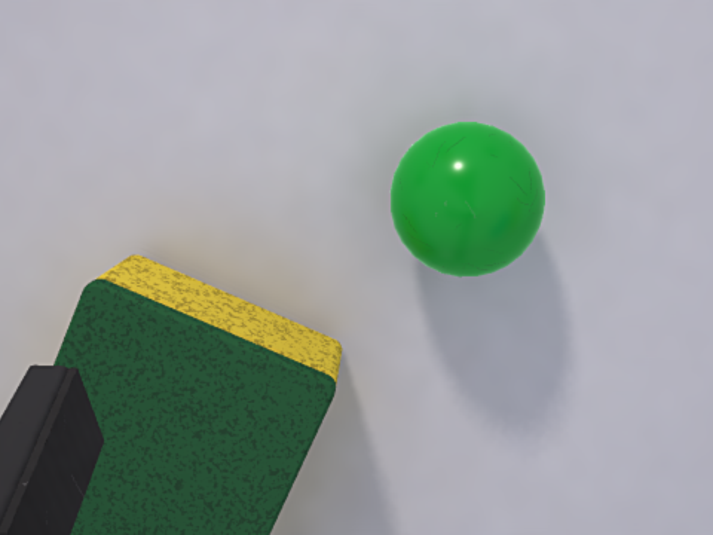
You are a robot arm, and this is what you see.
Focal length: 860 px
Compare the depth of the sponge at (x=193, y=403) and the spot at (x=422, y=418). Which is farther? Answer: The spot at (x=422, y=418)
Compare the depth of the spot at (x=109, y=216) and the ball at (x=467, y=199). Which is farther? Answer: The spot at (x=109, y=216)
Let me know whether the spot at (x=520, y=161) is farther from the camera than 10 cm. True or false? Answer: True
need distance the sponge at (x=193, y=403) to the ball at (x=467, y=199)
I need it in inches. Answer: 3.6 in
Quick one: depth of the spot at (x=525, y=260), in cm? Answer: 26.2 cm
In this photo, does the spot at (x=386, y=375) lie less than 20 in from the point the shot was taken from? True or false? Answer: True
